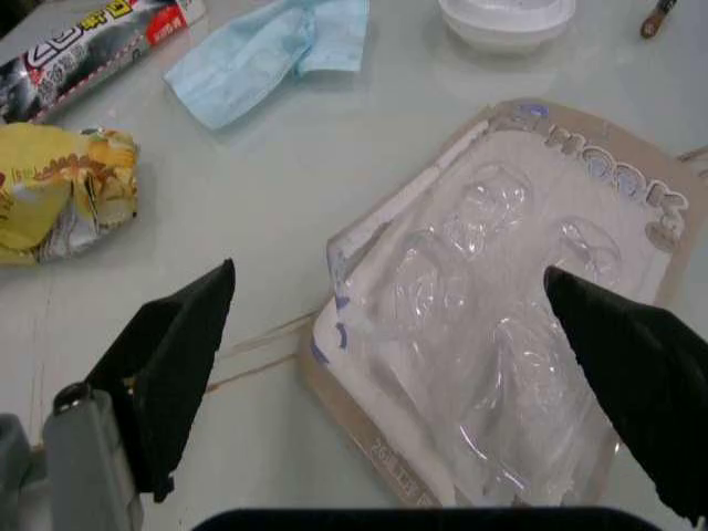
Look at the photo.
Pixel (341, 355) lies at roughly 0.143 m from the camera.
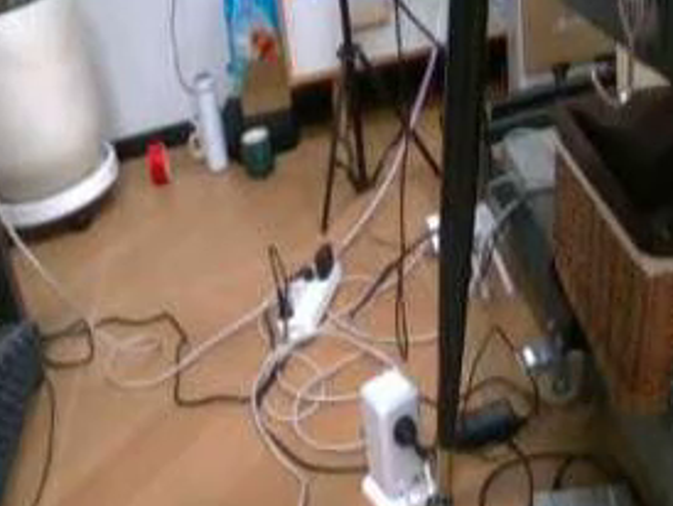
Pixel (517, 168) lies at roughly 1.752 m from the camera.
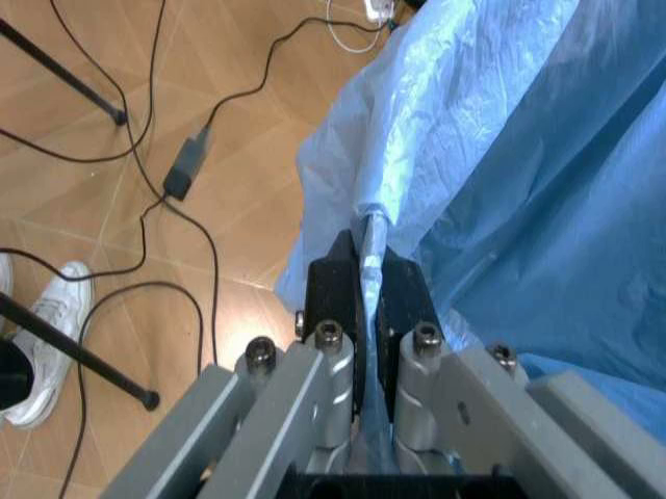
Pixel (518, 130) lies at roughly 0.192 m from the camera.
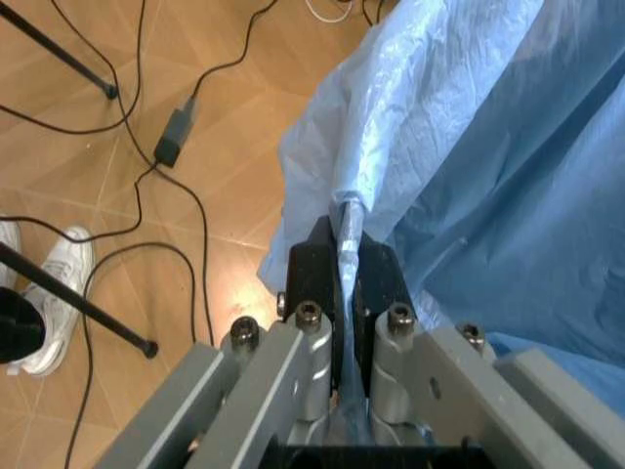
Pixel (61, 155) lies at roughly 0.877 m from the camera.
